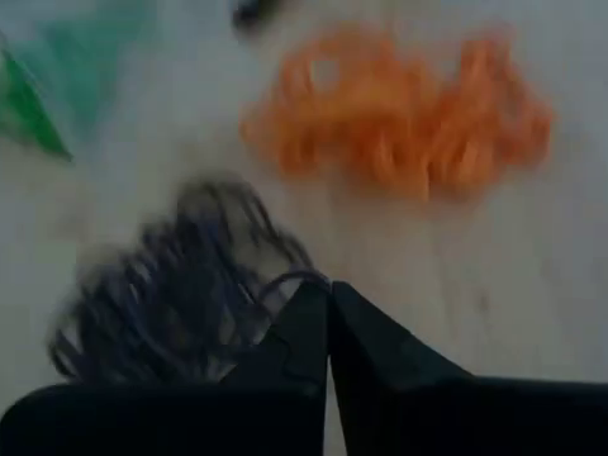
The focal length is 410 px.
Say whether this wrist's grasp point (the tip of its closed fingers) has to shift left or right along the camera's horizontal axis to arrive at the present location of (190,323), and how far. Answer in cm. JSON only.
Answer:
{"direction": "left", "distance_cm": 5.3}

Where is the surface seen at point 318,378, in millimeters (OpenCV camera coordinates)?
(2, 22, 60)

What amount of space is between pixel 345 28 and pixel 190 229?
16.7 centimetres

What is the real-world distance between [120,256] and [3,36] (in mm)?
252

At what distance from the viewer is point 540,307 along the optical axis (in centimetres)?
16.5

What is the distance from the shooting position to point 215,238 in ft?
0.637

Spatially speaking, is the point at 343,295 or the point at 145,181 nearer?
the point at 343,295

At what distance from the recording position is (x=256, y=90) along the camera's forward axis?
0.246 metres

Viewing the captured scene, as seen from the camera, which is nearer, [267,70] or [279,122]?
[279,122]

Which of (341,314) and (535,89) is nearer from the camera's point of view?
(341,314)

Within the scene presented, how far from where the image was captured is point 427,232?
0.187 m

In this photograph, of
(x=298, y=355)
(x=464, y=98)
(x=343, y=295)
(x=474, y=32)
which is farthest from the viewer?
(x=474, y=32)

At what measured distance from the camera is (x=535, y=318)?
16.3cm

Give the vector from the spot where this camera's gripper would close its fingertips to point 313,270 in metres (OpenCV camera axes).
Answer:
(-0.001, 0.000, 0.073)

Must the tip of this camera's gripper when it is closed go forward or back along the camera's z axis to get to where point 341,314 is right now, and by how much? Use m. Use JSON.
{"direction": "back", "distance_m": 0.027}

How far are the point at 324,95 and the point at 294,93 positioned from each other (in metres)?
0.032

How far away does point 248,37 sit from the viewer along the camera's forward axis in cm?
27.4

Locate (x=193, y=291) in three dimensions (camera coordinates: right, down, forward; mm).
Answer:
(-49, 28, 178)

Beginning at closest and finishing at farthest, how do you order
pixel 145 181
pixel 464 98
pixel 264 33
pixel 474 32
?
pixel 464 98 → pixel 145 181 → pixel 474 32 → pixel 264 33

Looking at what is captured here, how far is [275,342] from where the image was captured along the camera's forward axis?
7.1cm

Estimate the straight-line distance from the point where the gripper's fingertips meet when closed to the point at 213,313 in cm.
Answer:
7.9

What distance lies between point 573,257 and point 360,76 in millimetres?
128

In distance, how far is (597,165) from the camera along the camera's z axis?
195 mm

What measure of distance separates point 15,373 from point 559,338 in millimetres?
224

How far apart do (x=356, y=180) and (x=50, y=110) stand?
0.602 ft

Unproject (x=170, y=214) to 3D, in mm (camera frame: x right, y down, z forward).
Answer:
(-68, -7, 207)

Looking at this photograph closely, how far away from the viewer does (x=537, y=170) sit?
0.197 metres
